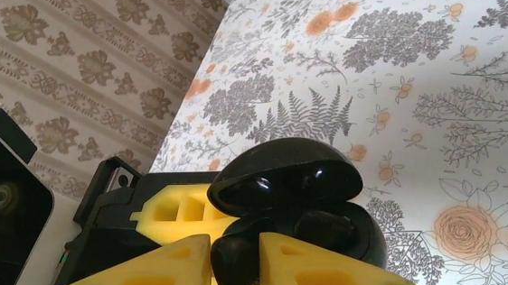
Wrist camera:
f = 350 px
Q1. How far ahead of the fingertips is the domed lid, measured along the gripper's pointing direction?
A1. 13 millimeters or so.

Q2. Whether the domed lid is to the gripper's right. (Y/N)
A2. Y

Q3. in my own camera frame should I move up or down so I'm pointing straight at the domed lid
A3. Up, in the camera frame.

